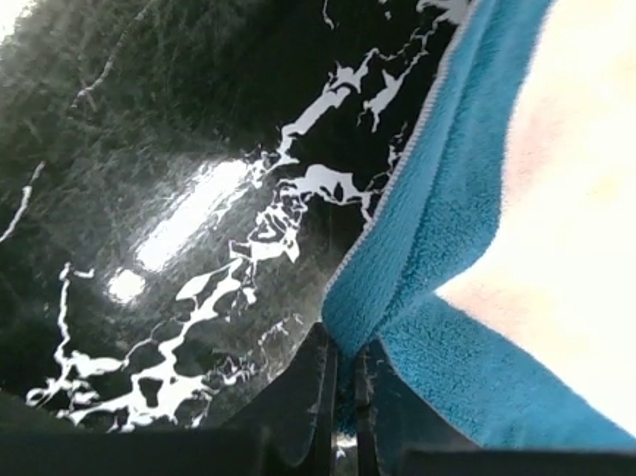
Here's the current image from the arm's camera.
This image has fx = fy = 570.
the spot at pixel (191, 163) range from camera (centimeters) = 21.1
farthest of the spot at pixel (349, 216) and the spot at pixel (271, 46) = spot at pixel (349, 216)
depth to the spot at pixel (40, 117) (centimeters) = 19.4
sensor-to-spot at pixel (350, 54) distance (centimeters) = 20.6
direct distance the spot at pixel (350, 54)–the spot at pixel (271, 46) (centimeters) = 2.8
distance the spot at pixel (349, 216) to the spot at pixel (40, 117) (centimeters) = 11.5
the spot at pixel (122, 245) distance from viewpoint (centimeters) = 21.9
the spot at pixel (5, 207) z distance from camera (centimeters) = 20.4
